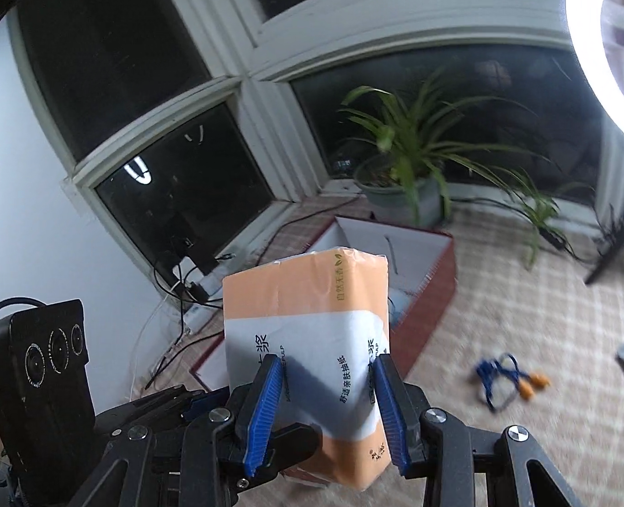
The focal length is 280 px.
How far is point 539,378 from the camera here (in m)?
0.21

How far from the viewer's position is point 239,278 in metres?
0.15

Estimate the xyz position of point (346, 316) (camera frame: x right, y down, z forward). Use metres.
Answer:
(0.014, 0.025, 0.108)

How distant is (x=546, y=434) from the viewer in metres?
0.17

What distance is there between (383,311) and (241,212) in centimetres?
62.3

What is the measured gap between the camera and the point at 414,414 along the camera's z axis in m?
0.07

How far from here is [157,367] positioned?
1.564ft

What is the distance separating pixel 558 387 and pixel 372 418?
10.99 inches

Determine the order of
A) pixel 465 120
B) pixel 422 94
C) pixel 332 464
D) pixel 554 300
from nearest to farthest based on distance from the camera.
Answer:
pixel 332 464 < pixel 554 300 < pixel 422 94 < pixel 465 120

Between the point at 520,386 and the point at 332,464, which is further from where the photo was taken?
the point at 520,386

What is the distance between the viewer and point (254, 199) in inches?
28.19

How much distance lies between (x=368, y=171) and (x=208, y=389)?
44.6cm

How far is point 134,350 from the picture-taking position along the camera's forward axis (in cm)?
45.1

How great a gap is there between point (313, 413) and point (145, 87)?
0.64 meters

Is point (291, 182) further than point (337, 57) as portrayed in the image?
Yes

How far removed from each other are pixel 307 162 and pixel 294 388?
64.4 cm

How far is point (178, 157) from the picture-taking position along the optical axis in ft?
1.77

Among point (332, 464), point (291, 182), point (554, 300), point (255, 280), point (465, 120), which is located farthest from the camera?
point (291, 182)

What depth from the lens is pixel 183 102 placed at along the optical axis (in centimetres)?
47.4

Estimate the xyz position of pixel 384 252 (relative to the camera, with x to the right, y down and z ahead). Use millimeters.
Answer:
(108, -2, 417)

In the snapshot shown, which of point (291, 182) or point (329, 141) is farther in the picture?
point (291, 182)

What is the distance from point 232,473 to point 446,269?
314mm

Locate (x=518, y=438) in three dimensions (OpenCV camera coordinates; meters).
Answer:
(0.059, 0.051, 0.051)
